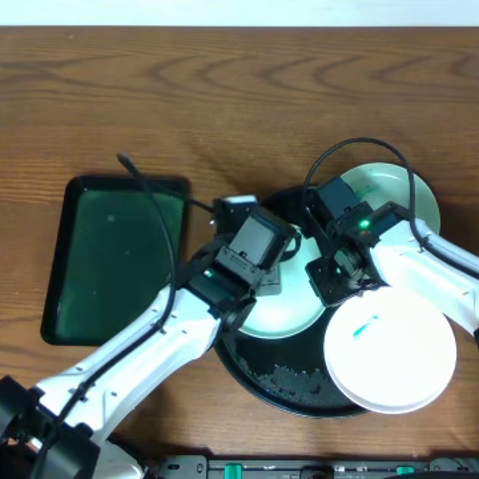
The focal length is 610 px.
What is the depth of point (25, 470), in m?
0.47
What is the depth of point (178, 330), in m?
0.55
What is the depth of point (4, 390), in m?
0.44
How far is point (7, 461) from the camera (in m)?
0.46
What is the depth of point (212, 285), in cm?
60.4
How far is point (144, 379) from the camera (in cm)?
50.1
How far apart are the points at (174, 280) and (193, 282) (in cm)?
1.9
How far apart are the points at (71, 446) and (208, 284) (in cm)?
21.9
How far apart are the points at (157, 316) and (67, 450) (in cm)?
15.6
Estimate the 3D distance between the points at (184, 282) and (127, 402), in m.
0.14
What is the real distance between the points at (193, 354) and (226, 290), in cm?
7.2
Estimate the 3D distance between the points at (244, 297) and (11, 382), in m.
0.24
